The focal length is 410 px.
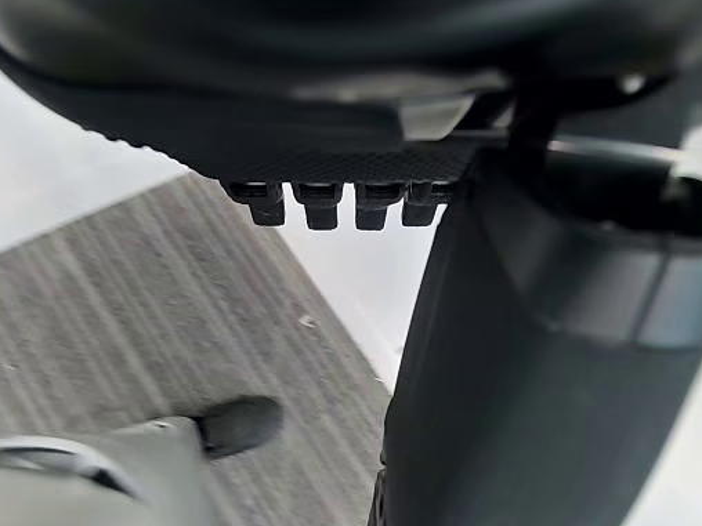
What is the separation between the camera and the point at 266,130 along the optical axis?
0.201 feet

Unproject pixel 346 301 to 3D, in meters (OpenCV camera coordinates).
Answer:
(-0.008, 0.057, 0.602)

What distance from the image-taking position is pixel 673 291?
4.3cm

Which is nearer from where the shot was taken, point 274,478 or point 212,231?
point 274,478

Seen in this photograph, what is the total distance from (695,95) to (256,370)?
601 millimetres

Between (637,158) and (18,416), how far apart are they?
669 millimetres

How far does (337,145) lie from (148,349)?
595mm

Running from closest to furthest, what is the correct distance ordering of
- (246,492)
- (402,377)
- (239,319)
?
(402,377)
(246,492)
(239,319)

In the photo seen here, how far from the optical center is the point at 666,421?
5.0 cm

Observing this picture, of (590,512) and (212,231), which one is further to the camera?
(212,231)

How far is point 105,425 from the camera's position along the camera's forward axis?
20.41 inches

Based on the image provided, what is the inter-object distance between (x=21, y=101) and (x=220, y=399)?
0.41 metres

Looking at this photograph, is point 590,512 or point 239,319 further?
point 239,319

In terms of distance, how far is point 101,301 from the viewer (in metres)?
0.58

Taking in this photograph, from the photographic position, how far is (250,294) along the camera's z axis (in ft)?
2.09

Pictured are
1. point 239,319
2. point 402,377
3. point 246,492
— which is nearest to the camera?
point 402,377

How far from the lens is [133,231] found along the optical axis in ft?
2.06

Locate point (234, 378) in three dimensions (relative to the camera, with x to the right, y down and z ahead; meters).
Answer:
(-0.171, 0.168, 0.584)

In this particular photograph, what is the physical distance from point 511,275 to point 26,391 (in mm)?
655

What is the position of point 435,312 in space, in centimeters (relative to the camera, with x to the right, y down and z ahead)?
(1.3, 0.7, 6.2)

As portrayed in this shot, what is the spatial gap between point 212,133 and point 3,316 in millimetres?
656

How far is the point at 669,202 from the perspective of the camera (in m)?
0.05

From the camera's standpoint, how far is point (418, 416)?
0.209ft
